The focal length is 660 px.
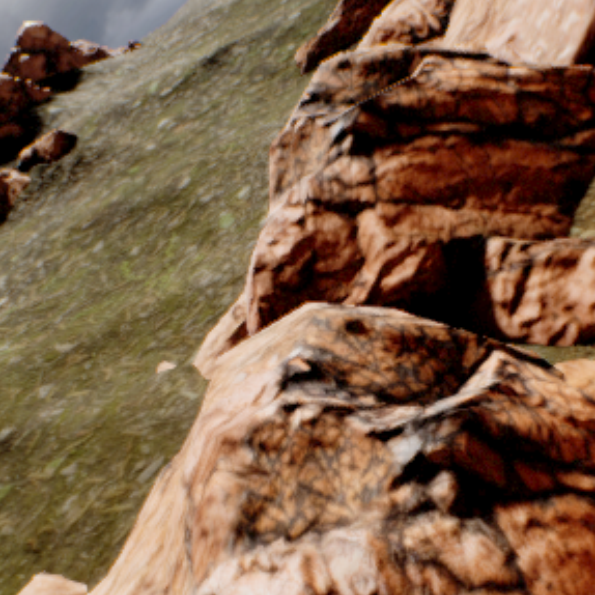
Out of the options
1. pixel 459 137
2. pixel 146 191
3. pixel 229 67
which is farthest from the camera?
pixel 229 67

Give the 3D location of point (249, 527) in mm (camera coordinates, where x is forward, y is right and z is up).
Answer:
(12607, -939, -4572)

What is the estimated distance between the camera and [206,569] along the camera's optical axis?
514 inches

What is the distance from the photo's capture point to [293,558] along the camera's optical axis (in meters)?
11.4

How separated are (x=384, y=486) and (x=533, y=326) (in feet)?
32.7

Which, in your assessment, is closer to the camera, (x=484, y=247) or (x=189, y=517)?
(x=189, y=517)

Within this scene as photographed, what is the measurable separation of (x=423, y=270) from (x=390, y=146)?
5.45 metres

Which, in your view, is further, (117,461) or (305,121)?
(305,121)

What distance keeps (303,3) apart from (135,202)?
85.8 ft

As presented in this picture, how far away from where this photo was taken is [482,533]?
11.0 m

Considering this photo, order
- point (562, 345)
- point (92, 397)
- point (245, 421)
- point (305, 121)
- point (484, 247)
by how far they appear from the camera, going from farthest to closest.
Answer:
point (92, 397) → point (305, 121) → point (484, 247) → point (562, 345) → point (245, 421)

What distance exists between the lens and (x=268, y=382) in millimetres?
15299

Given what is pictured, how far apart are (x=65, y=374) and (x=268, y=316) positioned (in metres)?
14.8

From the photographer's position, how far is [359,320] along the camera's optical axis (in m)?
16.7

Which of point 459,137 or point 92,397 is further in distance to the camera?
point 92,397

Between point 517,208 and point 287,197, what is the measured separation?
329 inches

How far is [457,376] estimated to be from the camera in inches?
627

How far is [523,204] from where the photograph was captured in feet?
76.4

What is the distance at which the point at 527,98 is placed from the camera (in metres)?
25.5

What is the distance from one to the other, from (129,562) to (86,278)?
26952 millimetres

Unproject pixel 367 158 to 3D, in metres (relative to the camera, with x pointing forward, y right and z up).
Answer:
(24.40, 2.53, 4.72)

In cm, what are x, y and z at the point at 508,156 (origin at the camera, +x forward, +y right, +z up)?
(2421, 750, 480)

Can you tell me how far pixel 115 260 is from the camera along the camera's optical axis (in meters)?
42.4
